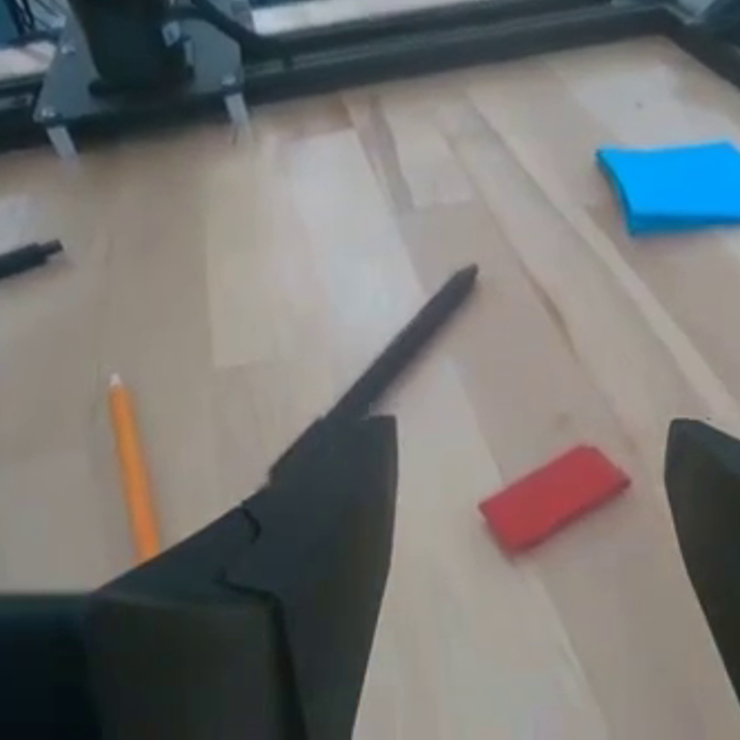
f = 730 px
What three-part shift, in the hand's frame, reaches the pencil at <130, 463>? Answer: Estimate: 0.133 meters to the left, 0.075 meters down and 0.128 meters forward.
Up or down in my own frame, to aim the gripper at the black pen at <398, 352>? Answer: In the gripper's own frame, the vertical direction toward the black pen at <398, 352> is down.
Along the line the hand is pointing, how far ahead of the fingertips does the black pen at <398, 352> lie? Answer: It's 0.172 meters.
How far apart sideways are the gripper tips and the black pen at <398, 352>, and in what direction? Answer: 0.041 meters to the left.
